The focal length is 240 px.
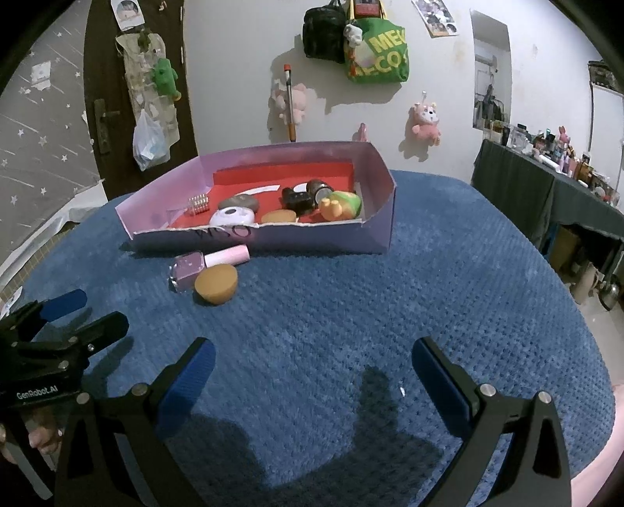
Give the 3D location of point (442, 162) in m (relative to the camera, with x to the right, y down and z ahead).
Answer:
(0.798, -0.665, 1.207)

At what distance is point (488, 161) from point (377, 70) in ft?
2.670

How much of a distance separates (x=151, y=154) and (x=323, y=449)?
47.38 inches

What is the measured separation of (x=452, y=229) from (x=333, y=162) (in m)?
0.220

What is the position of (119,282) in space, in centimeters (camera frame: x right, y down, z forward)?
(-22.5, 1.5, 21.1)

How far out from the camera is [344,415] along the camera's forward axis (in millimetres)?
112

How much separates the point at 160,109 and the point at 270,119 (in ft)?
2.119

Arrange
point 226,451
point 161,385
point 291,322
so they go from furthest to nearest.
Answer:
point 291,322
point 226,451
point 161,385

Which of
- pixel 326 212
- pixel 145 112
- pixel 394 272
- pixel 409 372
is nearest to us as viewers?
pixel 409 372

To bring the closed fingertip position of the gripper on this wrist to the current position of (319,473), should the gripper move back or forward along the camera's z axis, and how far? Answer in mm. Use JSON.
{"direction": "back", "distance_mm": 42}

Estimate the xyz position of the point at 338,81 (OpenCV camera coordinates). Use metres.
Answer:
(0.139, -1.030, 1.001)

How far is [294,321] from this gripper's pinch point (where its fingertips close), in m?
0.040

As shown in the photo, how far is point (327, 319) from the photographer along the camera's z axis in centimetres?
16.6

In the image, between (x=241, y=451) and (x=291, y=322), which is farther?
(x=291, y=322)

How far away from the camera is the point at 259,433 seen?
0.106m

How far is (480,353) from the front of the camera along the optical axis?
12.8 cm

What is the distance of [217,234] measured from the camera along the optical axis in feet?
0.701

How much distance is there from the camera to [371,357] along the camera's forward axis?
0.458 feet

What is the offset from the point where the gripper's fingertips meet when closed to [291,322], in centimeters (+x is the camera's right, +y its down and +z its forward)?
(-1.6, 0.0, 3.7)

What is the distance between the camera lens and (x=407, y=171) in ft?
1.435

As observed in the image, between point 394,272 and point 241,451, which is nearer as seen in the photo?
point 241,451

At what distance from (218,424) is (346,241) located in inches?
6.87

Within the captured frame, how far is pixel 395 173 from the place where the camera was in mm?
424

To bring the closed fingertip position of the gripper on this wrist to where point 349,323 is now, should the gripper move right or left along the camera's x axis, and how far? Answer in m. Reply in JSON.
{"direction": "right", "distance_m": 0.024}

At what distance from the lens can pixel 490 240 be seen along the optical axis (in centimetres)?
23.5

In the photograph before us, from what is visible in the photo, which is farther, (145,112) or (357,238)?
(145,112)

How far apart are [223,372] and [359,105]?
1397mm
